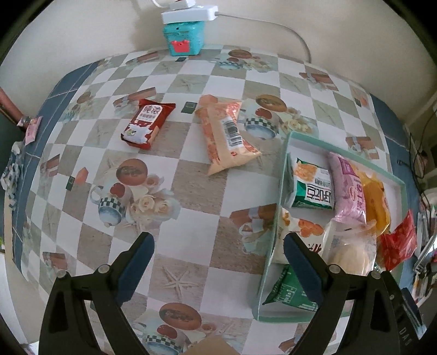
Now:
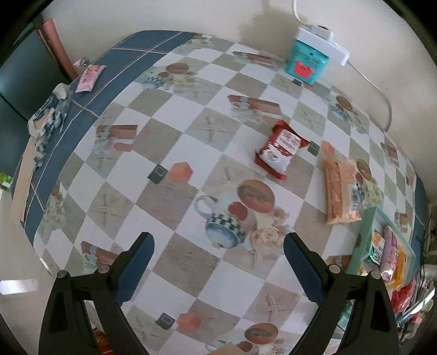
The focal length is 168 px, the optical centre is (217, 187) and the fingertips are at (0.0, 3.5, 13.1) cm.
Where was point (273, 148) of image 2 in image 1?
[133, 125]
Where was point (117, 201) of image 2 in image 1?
[53, 213]
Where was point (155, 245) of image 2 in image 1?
[74, 237]
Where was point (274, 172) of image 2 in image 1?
[138, 145]
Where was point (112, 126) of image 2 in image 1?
[47, 161]
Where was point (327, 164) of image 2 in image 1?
[199, 114]
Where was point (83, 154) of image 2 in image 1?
[35, 189]
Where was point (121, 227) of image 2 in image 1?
[57, 231]
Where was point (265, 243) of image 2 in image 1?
[143, 212]
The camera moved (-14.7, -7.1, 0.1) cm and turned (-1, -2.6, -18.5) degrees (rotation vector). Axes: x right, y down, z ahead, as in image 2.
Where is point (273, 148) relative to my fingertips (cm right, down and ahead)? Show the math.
Same point in image 1: (133, 125)
Lens distortion: too large to triangulate
Estimated depth ≈ 20.4 cm
Right of the camera ≈ 7.2 cm
Down from the camera ≈ -5.1 cm
Offset = (right, down, depth) - fingertips = (7.2, -5.1, 20.4) - (0.0, 3.5, 13.1) = (7.2, -8.6, 7.3) cm
Between the fingers? no
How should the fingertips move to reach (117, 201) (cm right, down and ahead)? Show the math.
Same point in image 1: (53, 213)
Lens distortion: too large to triangulate
Estimated depth ≈ 20.2 cm
Right of the camera ≈ -13.9 cm
Down from the camera ≈ 1.9 cm
Offset = (right, down, depth) - fingertips = (-13.9, 1.9, 20.2) - (0.0, 3.5, 13.1) = (-13.9, -1.6, 7.1) cm
Between the fingers? no
